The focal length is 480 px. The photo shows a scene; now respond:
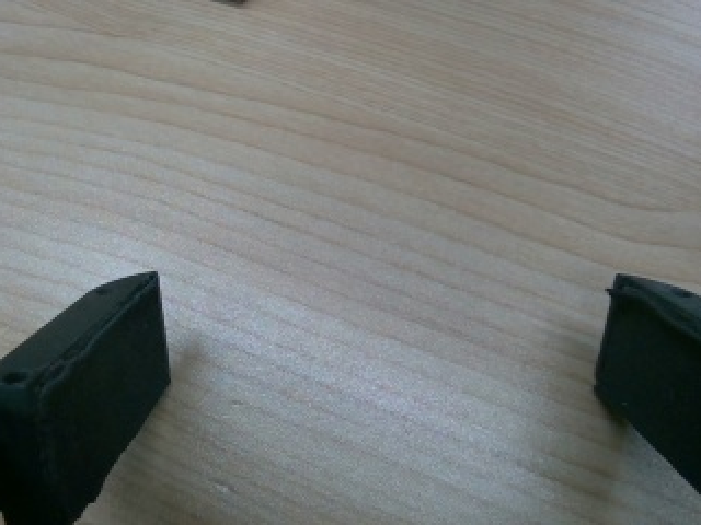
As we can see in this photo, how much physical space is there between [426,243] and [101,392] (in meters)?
0.076

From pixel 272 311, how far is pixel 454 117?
75 millimetres

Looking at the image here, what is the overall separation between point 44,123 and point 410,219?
0.104 meters

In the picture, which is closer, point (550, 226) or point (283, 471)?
point (283, 471)

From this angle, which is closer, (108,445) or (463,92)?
(108,445)

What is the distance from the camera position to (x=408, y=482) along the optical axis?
9.2cm

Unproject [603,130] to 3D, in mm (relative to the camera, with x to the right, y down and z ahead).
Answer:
(70, -37, 133)

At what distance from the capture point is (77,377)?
61 millimetres

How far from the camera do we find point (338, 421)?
0.097 m

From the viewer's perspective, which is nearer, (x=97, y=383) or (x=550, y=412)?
(x=97, y=383)

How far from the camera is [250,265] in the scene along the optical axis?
0.112 m

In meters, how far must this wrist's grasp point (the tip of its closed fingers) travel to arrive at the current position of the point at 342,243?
0.015

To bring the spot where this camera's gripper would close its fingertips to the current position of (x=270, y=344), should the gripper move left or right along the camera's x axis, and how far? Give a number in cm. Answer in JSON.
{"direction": "left", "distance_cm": 2.3}

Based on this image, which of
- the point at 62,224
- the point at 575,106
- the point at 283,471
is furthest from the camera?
the point at 575,106

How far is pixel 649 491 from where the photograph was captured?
3.66 inches

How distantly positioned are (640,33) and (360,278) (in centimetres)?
12.4

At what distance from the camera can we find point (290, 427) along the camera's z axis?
9.6 cm

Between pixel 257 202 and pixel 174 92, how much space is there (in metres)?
0.046

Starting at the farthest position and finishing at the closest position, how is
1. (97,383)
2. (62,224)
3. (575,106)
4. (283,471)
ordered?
(575,106), (62,224), (283,471), (97,383)

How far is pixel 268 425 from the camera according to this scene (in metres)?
0.096

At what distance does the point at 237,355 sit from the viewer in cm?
10.3

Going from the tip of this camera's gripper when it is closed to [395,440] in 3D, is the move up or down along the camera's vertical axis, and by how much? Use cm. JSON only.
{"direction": "down", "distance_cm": 2.7}

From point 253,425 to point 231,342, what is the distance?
0.061 feet

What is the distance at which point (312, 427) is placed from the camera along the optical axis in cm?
9.6

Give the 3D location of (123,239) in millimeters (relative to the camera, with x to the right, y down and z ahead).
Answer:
(-55, -6, 114)

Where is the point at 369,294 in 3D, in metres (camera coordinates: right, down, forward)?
(0.004, 0.007, 0.110)

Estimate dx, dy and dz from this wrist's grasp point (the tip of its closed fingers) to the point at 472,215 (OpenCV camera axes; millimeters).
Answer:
(24, -20, 7)
